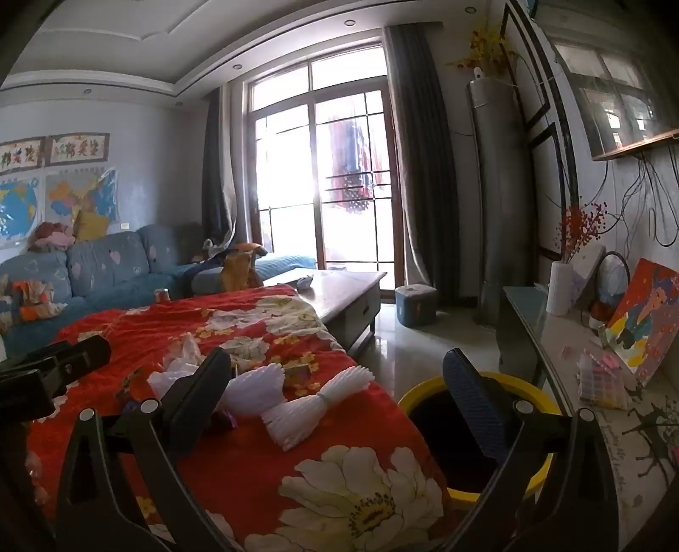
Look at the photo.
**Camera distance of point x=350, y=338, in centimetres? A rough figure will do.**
128cm, roughly.

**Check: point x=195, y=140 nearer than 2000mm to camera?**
No.

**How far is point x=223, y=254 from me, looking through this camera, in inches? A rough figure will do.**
About 96in from the camera.

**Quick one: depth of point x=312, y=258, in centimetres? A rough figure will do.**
Point x=312, y=258 sits about 269cm away.

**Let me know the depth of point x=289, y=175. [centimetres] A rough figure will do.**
I'd say 265cm.

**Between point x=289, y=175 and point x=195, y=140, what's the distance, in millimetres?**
Roughly 1633mm in a straight line.

